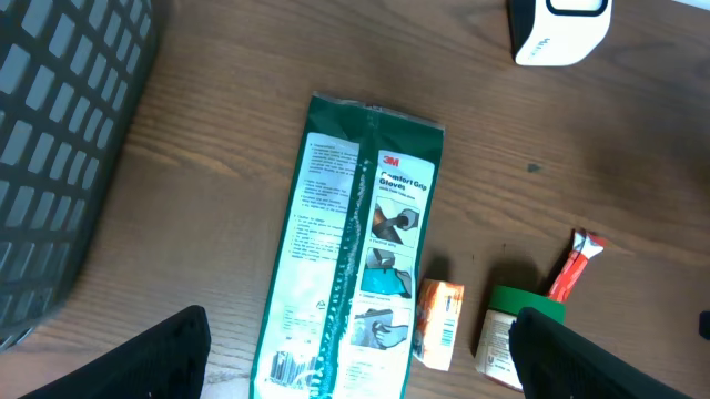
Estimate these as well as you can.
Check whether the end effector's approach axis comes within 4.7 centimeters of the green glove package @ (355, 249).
No.
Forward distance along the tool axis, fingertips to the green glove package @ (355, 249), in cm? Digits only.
19.8
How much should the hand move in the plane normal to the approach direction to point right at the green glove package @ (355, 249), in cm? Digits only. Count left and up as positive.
0.2, -10.9
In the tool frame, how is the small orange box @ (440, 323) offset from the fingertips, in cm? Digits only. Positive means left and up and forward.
-7.4, -16.6, 16.7
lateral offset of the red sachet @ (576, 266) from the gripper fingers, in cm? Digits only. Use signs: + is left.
-23.2
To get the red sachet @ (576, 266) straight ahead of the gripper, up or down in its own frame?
down
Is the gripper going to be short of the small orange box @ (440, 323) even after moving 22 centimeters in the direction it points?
No.
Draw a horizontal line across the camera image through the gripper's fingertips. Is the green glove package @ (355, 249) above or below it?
Above.
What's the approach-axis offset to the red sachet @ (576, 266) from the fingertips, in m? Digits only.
0.239
